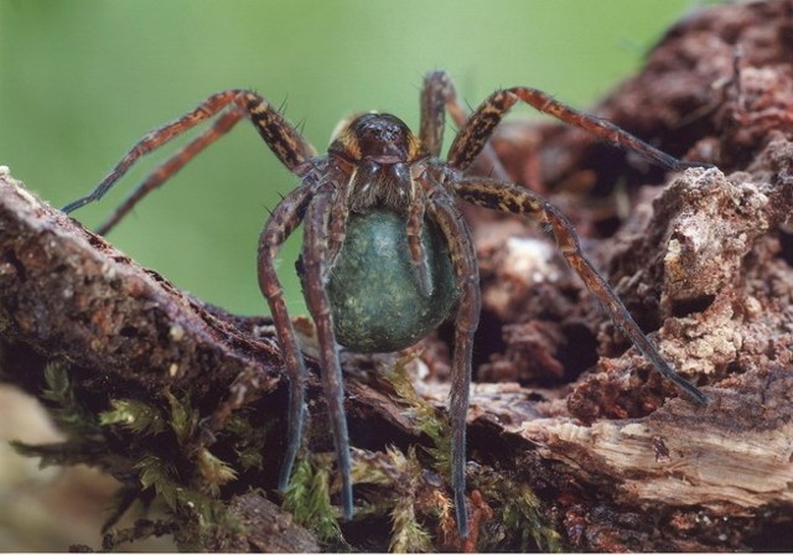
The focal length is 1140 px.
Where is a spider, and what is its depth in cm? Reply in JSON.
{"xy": [405, 195], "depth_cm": 7.6}
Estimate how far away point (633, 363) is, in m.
0.075
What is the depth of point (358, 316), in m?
0.072
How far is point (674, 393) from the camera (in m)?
0.072
